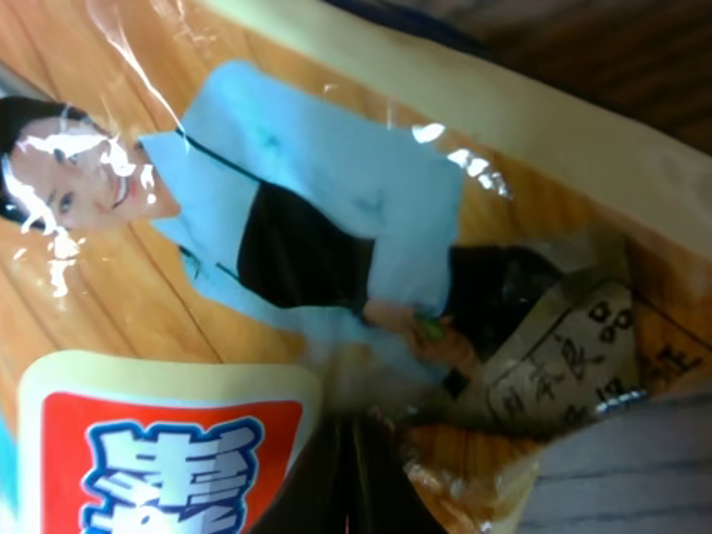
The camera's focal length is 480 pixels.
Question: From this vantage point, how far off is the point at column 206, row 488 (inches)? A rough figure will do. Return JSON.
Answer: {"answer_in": 3}

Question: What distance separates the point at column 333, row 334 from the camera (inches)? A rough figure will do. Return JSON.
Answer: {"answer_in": 4}

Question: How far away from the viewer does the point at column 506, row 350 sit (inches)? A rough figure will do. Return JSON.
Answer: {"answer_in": 3}

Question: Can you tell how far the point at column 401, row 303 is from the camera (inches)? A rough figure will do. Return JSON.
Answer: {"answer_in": 4}

